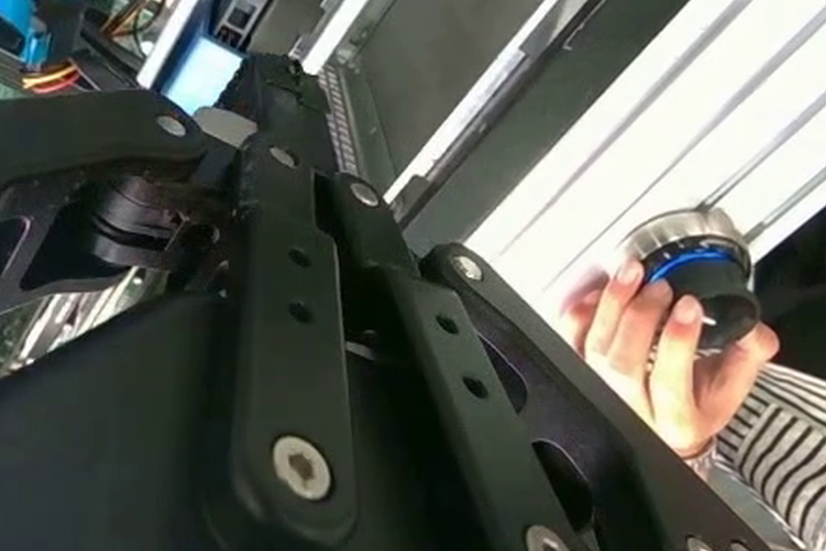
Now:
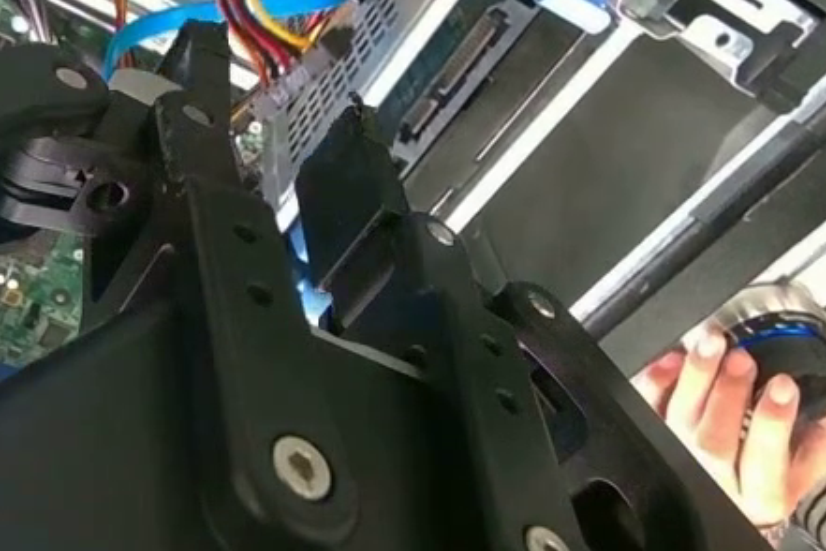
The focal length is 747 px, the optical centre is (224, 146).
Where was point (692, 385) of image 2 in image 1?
[607, 312]
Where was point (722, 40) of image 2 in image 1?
out of view
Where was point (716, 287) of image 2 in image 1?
[548, 124]
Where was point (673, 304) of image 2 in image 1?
[509, 143]
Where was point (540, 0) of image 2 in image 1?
out of view
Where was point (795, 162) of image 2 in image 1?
out of view
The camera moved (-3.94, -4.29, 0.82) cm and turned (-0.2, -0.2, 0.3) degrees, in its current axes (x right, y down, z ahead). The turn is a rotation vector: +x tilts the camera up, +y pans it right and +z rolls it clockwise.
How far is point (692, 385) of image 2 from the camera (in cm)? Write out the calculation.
In image 1: (607, 312)
Lens distortion: small
Without the rotation = (607, 312) rotated by (0.2, 0.2, -0.3) degrees = (611, 308)
Shift in x = 611 - 692 = -81 px
Pixels from centre = 611 - 224 = 387 px
Depth = (focal length * move right - pixels from centre * move ahead) / shift = (747 * (-3.94) - 387 * 0.82) / (-81) = (-2943.18 - 317.34) / (-81) = -3260.52 / (-81) = 40.3 cm
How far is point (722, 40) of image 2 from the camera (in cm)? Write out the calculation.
In image 1: out of view, so can't triangulate
Depth ≈ 16.9 cm
